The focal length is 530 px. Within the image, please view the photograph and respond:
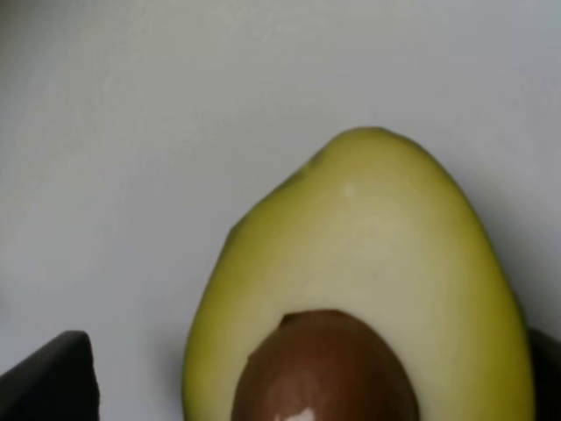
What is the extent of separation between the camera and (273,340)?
0.11 m

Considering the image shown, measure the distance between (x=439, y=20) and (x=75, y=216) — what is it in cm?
9.8

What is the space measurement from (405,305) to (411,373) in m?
0.01

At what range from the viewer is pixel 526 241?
0.12 metres

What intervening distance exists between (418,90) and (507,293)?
0.148 ft

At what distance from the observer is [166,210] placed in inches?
5.22

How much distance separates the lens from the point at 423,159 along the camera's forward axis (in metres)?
0.10

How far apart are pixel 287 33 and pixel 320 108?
0.056 feet

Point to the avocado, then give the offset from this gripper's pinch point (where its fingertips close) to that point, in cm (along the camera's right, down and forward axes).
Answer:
(368, 246), offset (1.5, -2.3, -1.5)

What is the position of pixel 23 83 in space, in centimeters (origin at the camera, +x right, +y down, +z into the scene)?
(-6.1, -3.0, 12.6)

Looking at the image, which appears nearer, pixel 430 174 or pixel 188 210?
pixel 430 174

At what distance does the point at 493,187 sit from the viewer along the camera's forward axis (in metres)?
0.12

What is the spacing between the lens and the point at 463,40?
0.11m

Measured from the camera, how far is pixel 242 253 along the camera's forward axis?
0.381 feet

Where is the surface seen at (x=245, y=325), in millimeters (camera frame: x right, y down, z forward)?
(-8, 24, 113)

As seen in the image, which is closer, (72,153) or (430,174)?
(430,174)

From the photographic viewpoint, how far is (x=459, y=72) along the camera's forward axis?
0.11 meters
